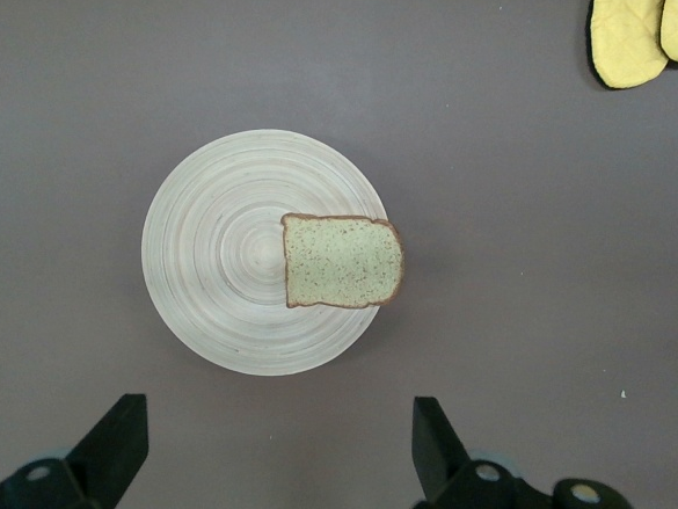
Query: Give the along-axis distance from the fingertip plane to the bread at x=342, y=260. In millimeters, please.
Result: 367 millimeters.
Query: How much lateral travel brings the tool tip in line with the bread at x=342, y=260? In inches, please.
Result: 1.8 inches to the right.
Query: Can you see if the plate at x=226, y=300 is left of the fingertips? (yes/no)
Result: Yes.
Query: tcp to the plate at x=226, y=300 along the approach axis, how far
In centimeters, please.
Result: 40.1 centimeters.
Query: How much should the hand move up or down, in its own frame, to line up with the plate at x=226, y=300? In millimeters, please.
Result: 56 millimeters down.
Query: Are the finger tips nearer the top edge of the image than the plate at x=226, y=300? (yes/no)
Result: No.
